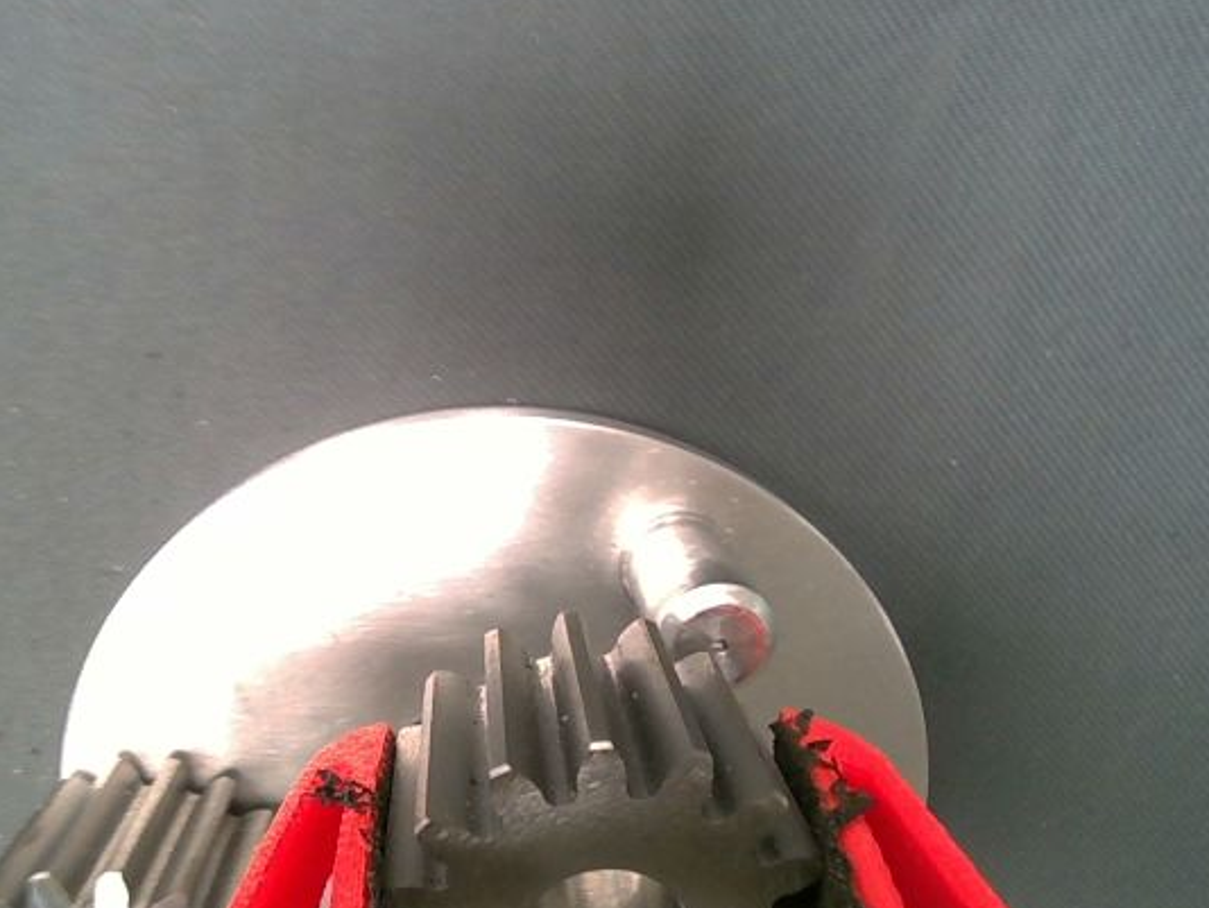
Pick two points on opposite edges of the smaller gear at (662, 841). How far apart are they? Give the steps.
Actual span ≈ 3.8 cm
Opposite edges: (390, 841), (811, 841)
Apparent span = 811 − 390 = 421 px
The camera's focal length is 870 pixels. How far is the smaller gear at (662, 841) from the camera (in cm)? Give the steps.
Depth = focal length × actual span / apparent span = 870 × 3.8 / 421 = 7.9 cm
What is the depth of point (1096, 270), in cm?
12.4
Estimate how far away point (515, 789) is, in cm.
7.5
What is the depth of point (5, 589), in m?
0.131
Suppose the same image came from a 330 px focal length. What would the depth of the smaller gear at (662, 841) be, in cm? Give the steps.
Depth = focal length × actual span / apparent span = 330 × 3.8 / 421 = 3.0 cm
